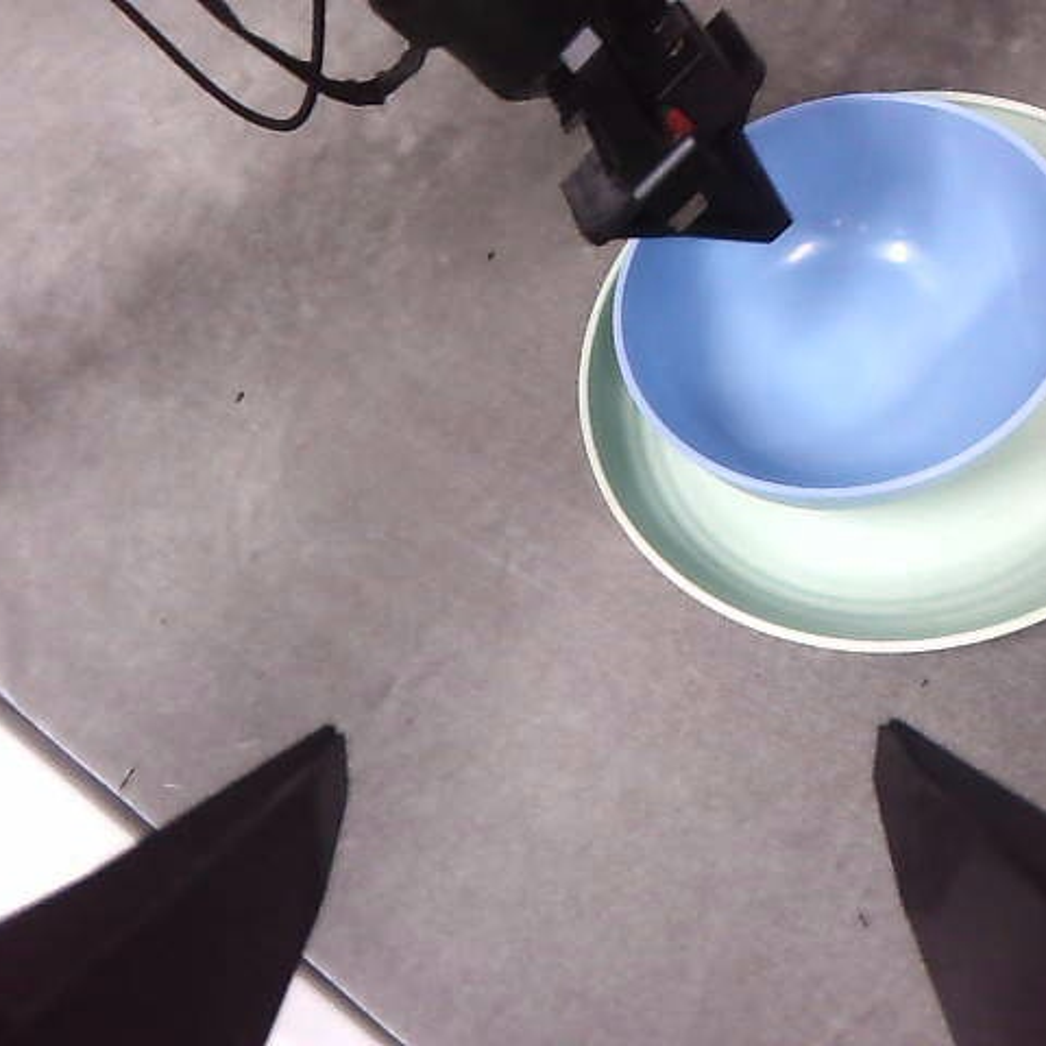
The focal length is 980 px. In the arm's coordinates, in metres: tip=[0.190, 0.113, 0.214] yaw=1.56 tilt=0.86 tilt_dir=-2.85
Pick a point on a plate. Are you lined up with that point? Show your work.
Plate: pixel (944, 556)
Where the gripper would land if it went straight down: (818, 886)
Error right in the picture ≈ 0.049 m
Error up in the picture ≈ 0.097 m
Picture right, in the arm's axes = (cos(yaw), sin(yaw)) = (cos(1.56), sin(1.56)) = (0.011, 1.000)
Picture up, in the arm's axes = (-sin(yaw), cos(yaw)) = (-1.000, 0.011)
Move = error right * picture right + error up * picture up = 0.049 * (0.011, 1.000) + 0.097 * (-1.000, 0.011) = (-0.096, 0.050) m
Target = tip + move = (0.190, 0.113) + (-0.096, 0.050) = (0.094, 0.163) m
Distance to move = sqrt((-0.096)^2 + 0.050^2) = 0.108 m
Lined up (within 0.02 m)? 0.108 >= 0.02, so no
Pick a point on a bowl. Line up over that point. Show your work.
Bowl: pixel (853, 306)
Where the gripper would land if it went straight down: (818, 886)
Error right in the picture ≈ 0.030 m
Error up in the picture ≈ 0.194 m
Picture right, in the arm's axes = (cos(yaw), sin(yaw)) = (cos(1.56), sin(1.56)) = (0.011, 1.000)
Picture up, in the arm's axes = (-sin(yaw), cos(yaw)) = (-1.000, 0.011)
Move = error right * picture right + error up * picture up = 0.030 * (0.011, 1.000) + 0.194 * (-1.000, 0.011) = (-0.194, 0.032) m
Target = tip + move = (0.190, 0.113) + (-0.194, 0.032) = (-0.004, 0.145) m
Distance to move = sqrt((-0.194)^2 + 0.032^2) = 0.197 m
Lined up before moving (within 0.02 m)? 0.197 >= 0.02, so no
